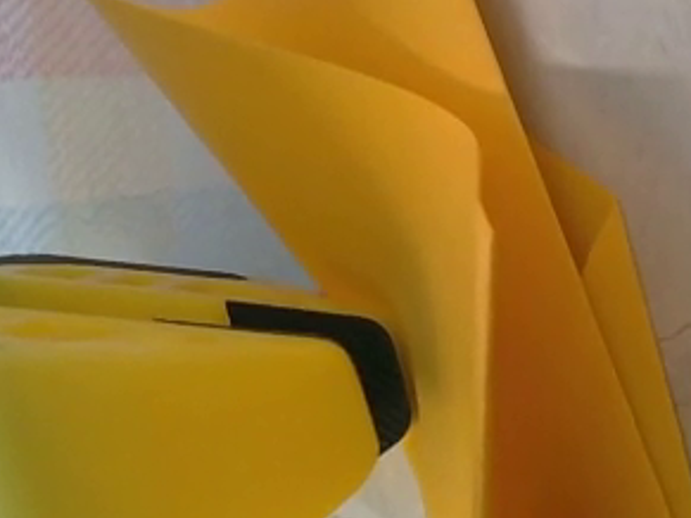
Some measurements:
Point x=402, y=150 lies at roughly 9.7 cm from the camera.
Depth comparison of point x=321, y=466 and point x=245, y=86: the farther is point x=245, y=86.
The distance between the lens and point x=248, y=89 is 11.8 cm.
As the crow flies, point x=245, y=86 to point x=321, y=466 is 5.0 cm.
A straight line from point x=350, y=226 to point x=248, y=89 would be 2.2 cm long.
